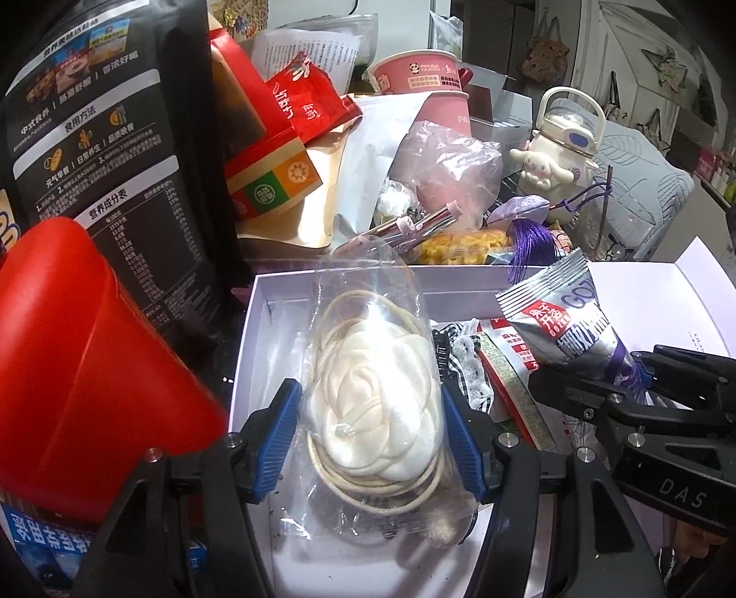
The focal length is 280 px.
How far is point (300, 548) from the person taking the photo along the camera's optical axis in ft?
0.356

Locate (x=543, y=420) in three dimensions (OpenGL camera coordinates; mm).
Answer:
(107, -66, -137)

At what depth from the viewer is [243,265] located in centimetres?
17.5

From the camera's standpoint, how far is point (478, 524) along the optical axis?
0.117 metres

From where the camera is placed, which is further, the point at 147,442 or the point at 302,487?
the point at 302,487

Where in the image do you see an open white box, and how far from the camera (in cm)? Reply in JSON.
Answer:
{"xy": [258, 322], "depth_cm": 14.8}

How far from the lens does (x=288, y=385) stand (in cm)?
10.8

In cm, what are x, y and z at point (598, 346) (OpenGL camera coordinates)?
(9.0, -1.4, -8.2)

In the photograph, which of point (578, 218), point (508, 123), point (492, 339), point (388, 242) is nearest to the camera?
point (388, 242)

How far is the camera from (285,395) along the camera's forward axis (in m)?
0.102

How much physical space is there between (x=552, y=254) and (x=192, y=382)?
24.4 cm

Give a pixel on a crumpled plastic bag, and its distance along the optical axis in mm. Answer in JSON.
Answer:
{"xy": [451, 170], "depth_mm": 133}

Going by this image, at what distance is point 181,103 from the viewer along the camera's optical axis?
0.276 ft

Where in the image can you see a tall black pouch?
(106, 152)

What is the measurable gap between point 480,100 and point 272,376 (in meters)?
0.387

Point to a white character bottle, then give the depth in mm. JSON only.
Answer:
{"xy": [557, 147], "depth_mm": 241}

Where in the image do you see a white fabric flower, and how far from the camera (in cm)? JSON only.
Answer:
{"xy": [373, 414], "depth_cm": 9.3}

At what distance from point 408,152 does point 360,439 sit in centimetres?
17.6

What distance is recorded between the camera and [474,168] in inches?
5.42

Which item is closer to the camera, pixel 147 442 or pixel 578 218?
pixel 147 442

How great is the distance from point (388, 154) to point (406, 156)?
0.013 meters

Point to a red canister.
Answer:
(78, 359)

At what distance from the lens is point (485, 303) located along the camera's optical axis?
189mm
